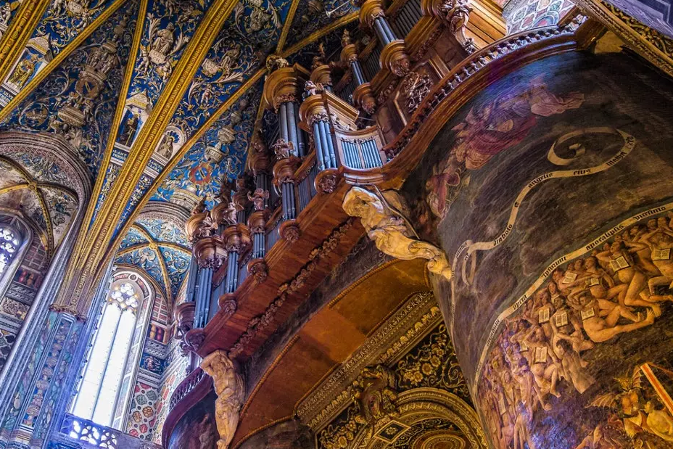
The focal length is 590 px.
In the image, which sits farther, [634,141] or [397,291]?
[397,291]

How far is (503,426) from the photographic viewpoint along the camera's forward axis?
3.87m

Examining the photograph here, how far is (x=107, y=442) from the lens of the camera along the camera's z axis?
9.13 metres

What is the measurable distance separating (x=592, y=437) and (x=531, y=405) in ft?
1.51

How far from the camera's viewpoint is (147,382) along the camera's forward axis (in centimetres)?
1096

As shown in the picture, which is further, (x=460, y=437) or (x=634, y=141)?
(x=460, y=437)

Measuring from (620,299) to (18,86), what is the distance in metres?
10.9

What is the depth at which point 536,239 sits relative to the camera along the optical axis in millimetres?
4008

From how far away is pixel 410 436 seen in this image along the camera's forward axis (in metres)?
6.54

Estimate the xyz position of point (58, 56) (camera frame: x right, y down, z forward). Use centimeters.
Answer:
(-530, -321, 1086)

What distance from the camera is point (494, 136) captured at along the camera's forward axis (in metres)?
4.97

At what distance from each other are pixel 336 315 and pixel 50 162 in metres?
8.01

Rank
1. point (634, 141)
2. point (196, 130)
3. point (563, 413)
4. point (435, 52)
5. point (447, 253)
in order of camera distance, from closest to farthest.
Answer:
point (563, 413) < point (634, 141) < point (447, 253) < point (435, 52) < point (196, 130)

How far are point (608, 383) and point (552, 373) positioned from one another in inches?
13.8

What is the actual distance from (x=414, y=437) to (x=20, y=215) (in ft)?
31.6

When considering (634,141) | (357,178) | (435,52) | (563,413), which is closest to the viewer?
(563,413)

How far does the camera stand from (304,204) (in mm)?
7418

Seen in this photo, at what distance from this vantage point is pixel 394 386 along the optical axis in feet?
21.6

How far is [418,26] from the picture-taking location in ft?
25.8

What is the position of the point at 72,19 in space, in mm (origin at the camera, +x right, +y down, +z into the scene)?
(-5032, -3916, 10865)

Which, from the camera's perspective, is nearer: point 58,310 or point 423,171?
point 423,171

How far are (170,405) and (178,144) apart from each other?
5.31 meters

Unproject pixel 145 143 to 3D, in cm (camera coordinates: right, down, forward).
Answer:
(-383, -163, 1158)
